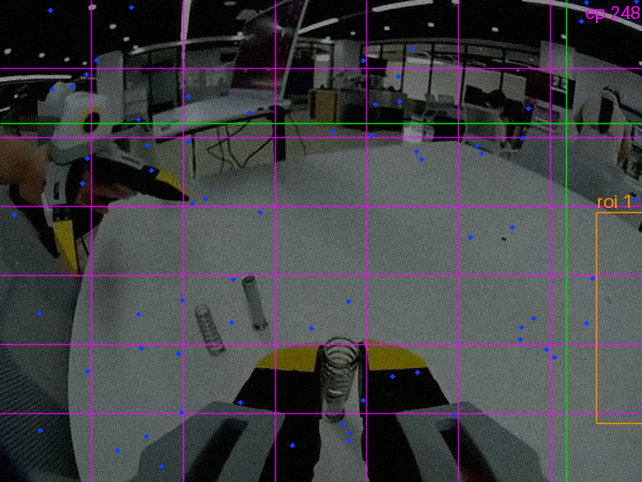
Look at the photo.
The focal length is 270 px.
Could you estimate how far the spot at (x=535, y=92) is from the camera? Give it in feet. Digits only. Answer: 6.7
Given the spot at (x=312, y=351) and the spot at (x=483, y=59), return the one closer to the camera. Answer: spot at (x=312, y=351)
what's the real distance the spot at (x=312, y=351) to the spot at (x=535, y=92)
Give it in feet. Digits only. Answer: 12.2
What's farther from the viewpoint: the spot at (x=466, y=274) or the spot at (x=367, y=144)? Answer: spot at (x=367, y=144)
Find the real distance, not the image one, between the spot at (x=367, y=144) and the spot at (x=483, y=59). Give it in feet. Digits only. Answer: 11.4
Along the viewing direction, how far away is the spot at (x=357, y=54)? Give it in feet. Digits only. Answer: 16.7
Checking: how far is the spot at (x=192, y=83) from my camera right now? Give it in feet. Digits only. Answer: 14.5
